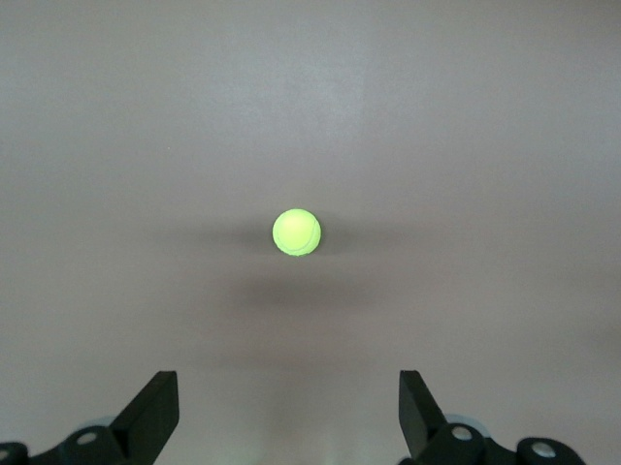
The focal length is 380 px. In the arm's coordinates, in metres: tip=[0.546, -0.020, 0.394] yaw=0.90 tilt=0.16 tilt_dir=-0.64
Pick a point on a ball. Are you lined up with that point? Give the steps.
Ball: at (296, 232)
Where the gripper would land: (303, 224)
Offset right in the image: about -0.008 m
Offset up in the image: about -0.009 m
Image right, in the arm's axes = (cos(yaw), sin(yaw)) = (cos(0.90), sin(0.90)) = (0.622, 0.783)
Image up, in the arm's axes = (-sin(yaw), cos(yaw)) = (-0.783, 0.622)
Move = offset right * image right + offset up * image up = -0.008 * (0.622, 0.783) + (-0.009) * (-0.783, 0.622) = (0.002, -0.012) m
New position = tip + move = (0.546, -0.020) + (0.002, -0.012) = (0.548, -0.032) m
Distance to move = sqrt(0.002^2 + (-0.012)^2) = 0.012 m
Lined up (within 0.02 m)? 0.012 < 0.02, so yes
